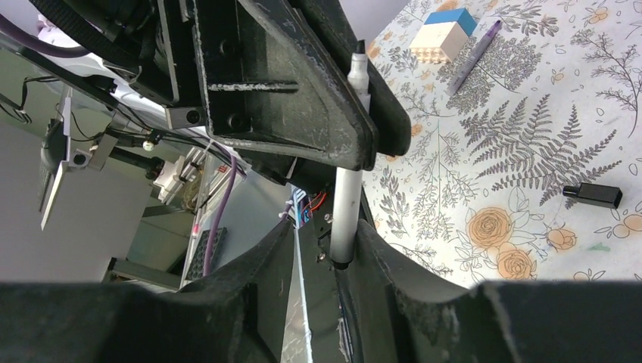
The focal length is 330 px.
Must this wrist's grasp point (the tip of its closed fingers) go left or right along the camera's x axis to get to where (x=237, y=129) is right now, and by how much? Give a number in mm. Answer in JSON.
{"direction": "left", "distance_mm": 37}

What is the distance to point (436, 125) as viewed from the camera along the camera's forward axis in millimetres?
400

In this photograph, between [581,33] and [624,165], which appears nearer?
[624,165]

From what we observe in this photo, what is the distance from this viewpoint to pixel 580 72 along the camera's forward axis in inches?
11.57

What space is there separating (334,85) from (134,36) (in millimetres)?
144

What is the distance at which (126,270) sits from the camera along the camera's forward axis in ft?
6.849

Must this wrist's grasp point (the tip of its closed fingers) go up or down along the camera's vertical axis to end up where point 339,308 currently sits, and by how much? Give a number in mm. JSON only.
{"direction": "down", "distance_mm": 124}

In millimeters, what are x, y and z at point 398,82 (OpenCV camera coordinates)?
(114, -157, 502)

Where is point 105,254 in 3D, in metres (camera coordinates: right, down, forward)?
(-1.381, 0.438, 2.050)

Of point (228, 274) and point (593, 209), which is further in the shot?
point (593, 209)

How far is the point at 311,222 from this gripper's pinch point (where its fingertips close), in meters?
0.354

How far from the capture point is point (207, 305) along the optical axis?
0.141 feet

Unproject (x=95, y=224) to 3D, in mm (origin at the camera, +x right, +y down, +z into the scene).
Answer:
(-1465, 255, 2074)

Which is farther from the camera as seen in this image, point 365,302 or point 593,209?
point 593,209

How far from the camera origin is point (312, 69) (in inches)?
4.06

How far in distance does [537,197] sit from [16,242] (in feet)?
7.776

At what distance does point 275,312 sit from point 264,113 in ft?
0.257

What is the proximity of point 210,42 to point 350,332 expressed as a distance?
316 mm

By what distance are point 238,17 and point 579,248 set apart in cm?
26.9

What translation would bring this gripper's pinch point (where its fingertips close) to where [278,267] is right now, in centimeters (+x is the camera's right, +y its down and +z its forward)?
(-1.3, 0.6, -5.3)

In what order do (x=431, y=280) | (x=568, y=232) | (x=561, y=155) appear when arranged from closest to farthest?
(x=431, y=280) → (x=568, y=232) → (x=561, y=155)

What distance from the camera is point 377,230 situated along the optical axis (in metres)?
0.398

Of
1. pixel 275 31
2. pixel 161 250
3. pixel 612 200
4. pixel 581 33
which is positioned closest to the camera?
pixel 275 31

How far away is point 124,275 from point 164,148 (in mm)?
1188

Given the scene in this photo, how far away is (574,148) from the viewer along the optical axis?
26.8cm

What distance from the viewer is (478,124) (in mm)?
353

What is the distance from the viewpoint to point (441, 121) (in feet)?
1.303
